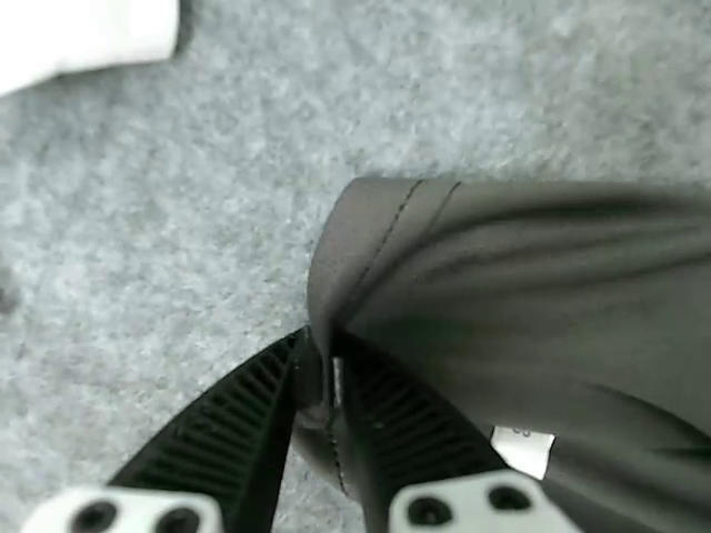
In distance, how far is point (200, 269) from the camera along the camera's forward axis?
11.6 centimetres

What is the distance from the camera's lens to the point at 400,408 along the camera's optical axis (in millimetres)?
98

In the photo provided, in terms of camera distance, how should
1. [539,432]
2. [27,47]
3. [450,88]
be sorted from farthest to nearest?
[539,432]
[450,88]
[27,47]

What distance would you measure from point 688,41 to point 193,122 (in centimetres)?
10.2

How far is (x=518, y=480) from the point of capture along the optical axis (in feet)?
0.253

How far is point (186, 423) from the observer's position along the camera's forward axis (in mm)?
94

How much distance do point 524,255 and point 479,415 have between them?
43 mm

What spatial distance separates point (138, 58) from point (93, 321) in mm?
62

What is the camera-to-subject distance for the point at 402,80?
0.337ft

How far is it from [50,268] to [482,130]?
101 millimetres

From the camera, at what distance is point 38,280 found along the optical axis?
116mm

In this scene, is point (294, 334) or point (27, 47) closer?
point (27, 47)

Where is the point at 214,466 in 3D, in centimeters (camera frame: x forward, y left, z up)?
(8.5, 2.1, -3.4)

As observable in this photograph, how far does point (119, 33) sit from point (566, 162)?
0.092 meters

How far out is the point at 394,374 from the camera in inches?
4.25

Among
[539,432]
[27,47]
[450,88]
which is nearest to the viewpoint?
[27,47]

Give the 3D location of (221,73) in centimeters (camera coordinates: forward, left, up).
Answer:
(10.1, 2.4, 3.7)

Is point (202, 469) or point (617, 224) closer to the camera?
point (202, 469)

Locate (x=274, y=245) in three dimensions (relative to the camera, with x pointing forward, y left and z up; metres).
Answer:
(0.115, 0.015, 0.003)

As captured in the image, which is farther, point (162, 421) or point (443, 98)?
point (162, 421)

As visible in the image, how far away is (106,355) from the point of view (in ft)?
0.406

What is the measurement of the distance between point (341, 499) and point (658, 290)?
9.8 cm

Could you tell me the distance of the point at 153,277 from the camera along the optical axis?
0.117 meters
